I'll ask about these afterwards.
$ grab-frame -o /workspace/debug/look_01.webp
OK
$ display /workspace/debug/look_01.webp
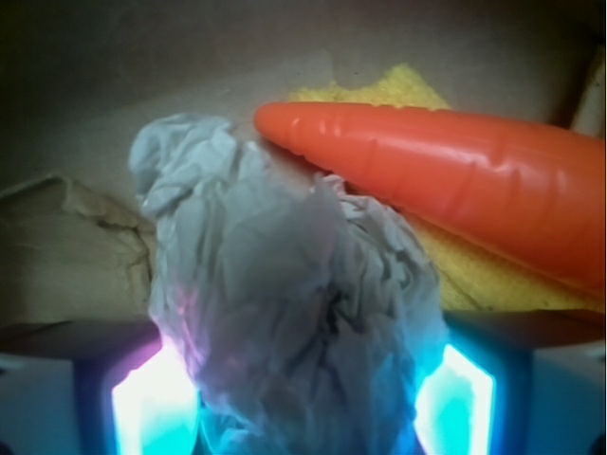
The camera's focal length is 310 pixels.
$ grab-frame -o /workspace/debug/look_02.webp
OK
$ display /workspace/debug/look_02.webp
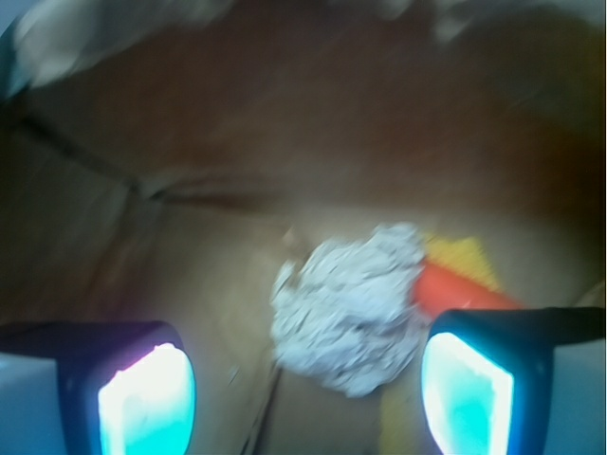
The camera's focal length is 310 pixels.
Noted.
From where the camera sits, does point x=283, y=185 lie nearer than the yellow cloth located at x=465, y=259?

no

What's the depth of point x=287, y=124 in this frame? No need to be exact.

Around 131 mm.

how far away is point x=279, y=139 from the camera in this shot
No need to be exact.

That's 139 mm.

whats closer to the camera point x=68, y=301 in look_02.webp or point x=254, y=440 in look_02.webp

Point x=254, y=440 in look_02.webp is the nearer one.

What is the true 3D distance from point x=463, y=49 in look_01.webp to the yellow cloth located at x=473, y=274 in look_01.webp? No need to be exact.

approx 56 mm

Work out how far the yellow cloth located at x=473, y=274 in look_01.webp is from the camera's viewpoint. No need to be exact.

The camera is 70 mm from the yellow cloth located at x=473, y=274 in look_01.webp.

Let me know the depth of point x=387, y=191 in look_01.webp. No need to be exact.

I'd say 62 mm.

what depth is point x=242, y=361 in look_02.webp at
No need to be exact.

I'd say 143 mm.

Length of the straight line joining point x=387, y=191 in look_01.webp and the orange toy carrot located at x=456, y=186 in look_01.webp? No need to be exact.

~13 mm

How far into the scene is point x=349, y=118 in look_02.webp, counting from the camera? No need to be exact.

123 mm from the camera.

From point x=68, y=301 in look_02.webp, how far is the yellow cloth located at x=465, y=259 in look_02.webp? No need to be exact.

Approximately 192 mm.

